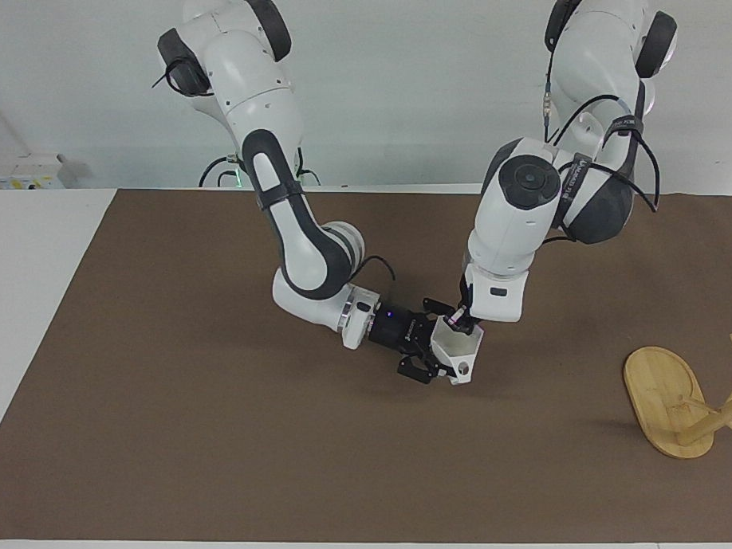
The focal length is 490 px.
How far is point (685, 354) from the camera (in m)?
0.98
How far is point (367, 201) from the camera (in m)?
1.23
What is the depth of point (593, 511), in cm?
80.8
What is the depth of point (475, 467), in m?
0.85
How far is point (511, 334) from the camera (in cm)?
101.2
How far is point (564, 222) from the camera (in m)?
0.61
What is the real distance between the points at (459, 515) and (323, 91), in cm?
142.6
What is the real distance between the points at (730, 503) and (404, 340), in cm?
61.3
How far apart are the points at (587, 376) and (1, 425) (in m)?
1.08
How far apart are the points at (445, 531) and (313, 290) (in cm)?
44.3
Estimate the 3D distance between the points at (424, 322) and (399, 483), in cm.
27.8
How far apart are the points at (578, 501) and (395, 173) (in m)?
1.49
